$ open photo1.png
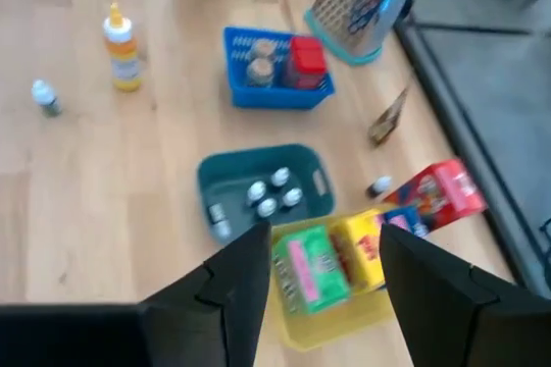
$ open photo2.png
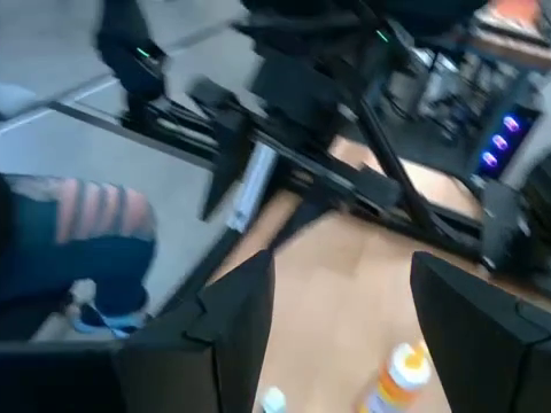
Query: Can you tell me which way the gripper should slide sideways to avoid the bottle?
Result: Left.
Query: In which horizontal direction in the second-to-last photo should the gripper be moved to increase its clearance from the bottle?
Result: Right.
